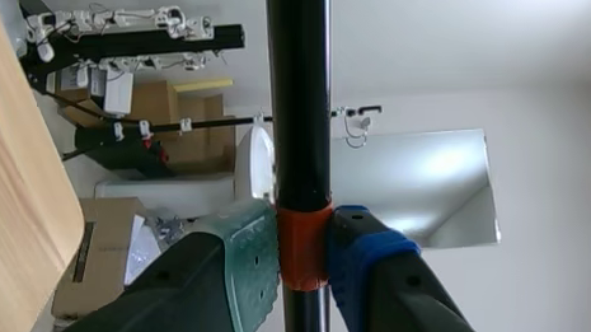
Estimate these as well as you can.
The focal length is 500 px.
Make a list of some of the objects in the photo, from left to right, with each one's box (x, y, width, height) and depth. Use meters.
- black metal rail: [20, 24, 225, 55], 1.698 m
- cardboard box: [46, 67, 61, 60], 1.830 m
- cardboard box: [52, 198, 94, 121], 1.830 m
- cardboard box: [161, 94, 75, 80], 2.309 m

